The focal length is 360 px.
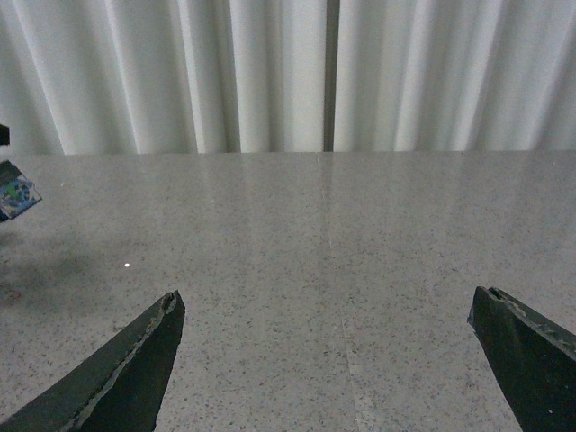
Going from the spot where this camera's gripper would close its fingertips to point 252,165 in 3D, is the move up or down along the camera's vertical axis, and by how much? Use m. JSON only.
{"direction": "up", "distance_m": 0.118}

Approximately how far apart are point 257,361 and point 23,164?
618 millimetres

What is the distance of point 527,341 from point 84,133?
2.548ft

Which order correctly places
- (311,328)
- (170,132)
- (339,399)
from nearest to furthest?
(339,399)
(311,328)
(170,132)

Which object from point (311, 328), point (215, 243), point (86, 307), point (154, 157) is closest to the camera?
point (311, 328)

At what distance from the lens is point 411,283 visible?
35.1cm

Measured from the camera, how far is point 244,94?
0.649m

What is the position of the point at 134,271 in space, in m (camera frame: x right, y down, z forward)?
(-0.160, 0.053, 0.372)

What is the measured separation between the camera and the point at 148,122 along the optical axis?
2.206ft

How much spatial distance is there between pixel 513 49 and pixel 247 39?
0.458 metres

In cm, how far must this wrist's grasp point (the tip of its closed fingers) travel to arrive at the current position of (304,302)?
23.6

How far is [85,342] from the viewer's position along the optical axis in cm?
29.1

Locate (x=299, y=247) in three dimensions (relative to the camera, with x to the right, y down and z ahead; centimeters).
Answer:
(1.2, 3.1, 40.8)

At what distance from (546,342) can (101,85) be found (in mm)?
764

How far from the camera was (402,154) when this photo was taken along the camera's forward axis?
0.664m

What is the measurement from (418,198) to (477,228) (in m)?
0.094

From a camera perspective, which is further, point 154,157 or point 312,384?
point 154,157

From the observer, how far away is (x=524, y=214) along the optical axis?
468 millimetres

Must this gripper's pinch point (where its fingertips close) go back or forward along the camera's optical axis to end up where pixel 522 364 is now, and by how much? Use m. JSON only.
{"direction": "back", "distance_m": 0.019}

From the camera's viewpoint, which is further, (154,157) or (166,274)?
(154,157)

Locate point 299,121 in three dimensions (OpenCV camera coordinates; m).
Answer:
(0.020, -0.187, 0.677)

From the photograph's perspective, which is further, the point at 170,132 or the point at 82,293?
the point at 170,132

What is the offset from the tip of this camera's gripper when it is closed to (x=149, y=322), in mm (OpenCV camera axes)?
(-40, 1, -18)

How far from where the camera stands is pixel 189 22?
22.85 inches

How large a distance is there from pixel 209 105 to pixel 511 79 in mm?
552

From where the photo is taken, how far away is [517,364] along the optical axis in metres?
0.083

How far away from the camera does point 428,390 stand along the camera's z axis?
25.3 centimetres
